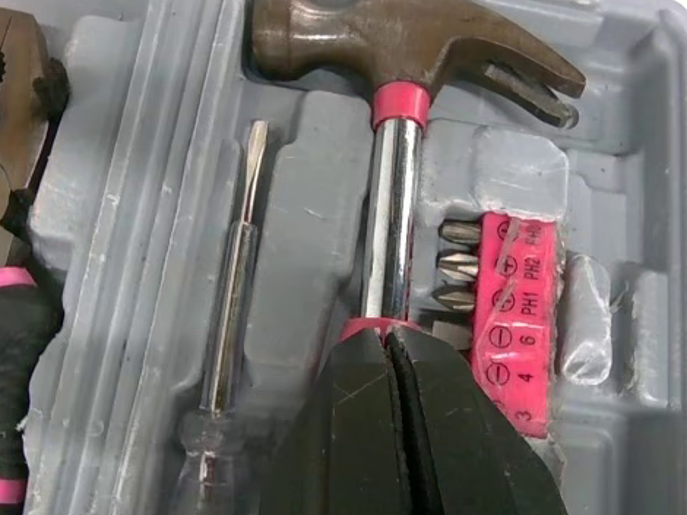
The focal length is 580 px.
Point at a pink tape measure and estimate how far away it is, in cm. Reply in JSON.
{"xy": [515, 296], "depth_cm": 12.2}
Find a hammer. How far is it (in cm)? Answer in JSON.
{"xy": [405, 40], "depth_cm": 13.0}
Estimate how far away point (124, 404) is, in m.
0.11
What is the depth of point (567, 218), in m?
0.13
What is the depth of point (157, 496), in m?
0.11
